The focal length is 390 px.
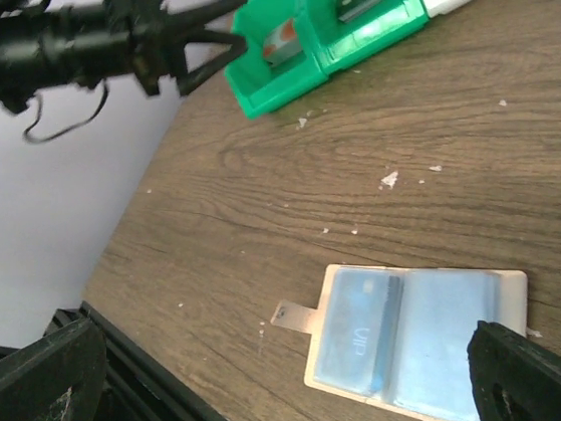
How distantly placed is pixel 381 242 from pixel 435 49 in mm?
213

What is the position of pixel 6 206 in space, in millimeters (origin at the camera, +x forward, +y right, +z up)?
(624, -440, 7)

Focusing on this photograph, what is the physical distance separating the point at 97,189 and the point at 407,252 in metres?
0.599

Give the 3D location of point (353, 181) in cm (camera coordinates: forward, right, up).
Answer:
(38.9, 7.3, 2.9)

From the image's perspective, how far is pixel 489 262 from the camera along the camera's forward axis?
27.7 centimetres

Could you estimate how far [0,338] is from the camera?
25.30 inches

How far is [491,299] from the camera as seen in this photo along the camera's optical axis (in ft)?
0.831

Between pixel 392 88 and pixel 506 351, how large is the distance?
14.72 inches

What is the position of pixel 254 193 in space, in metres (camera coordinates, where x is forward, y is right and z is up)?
(0.481, -0.032, 0.021)

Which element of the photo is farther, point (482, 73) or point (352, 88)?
point (352, 88)

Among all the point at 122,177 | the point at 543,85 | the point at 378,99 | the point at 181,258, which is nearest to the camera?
the point at 543,85

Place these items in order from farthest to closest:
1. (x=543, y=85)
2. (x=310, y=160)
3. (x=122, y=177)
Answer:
(x=122, y=177) > (x=310, y=160) > (x=543, y=85)

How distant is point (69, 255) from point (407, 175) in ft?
2.010

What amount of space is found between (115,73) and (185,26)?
0.073 m

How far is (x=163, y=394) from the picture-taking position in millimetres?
435

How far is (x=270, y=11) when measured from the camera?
1.843 feet

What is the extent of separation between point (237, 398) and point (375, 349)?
5.89 inches

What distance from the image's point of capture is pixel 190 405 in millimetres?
401

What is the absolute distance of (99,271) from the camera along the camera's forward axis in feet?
2.147

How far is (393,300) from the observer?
301 millimetres

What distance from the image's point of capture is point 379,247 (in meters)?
0.339

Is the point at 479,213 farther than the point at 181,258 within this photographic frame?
No

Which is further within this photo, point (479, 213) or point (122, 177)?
point (122, 177)
